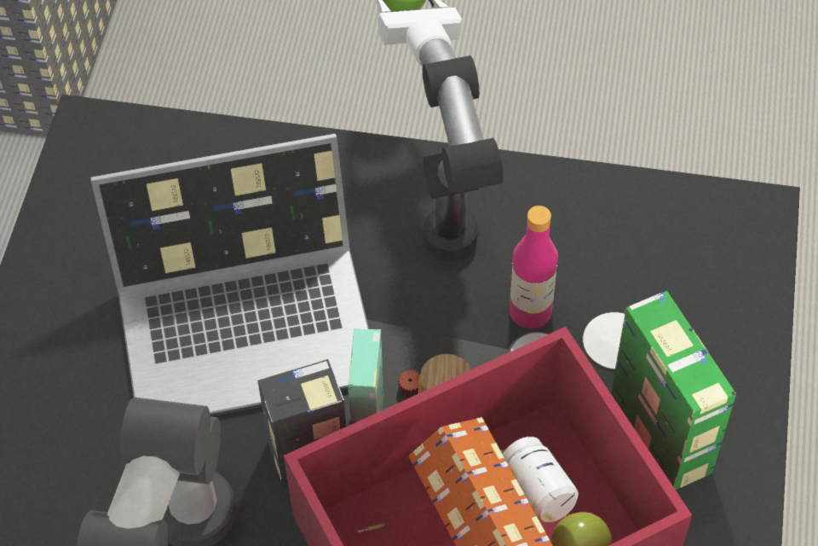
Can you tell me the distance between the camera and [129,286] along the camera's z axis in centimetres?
240.9

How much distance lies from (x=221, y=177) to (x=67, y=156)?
1.187 feet

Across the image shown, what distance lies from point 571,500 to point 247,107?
176.4 centimetres

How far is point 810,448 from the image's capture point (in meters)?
3.180

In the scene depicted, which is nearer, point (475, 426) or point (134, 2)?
point (475, 426)

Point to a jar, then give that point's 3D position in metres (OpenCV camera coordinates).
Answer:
(541, 479), at (0.162, 0.253, 2.085)

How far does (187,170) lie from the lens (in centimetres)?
229.7

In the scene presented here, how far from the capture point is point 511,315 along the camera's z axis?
2391mm

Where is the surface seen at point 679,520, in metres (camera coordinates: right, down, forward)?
(0.324, 0.296, 2.034)

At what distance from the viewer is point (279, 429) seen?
2.140 metres

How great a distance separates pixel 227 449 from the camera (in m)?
2.286

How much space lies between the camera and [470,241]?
2431 millimetres

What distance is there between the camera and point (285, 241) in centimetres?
241.4

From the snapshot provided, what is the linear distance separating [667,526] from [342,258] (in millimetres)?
660

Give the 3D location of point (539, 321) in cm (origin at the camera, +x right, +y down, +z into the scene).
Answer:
(18.3, 6.7, 237.4)

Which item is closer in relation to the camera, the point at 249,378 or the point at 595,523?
the point at 595,523

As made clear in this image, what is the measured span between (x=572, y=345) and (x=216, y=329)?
52.0 centimetres

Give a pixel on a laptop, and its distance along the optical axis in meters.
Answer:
(232, 270), 2.430 meters

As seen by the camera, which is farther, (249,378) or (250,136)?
(250,136)
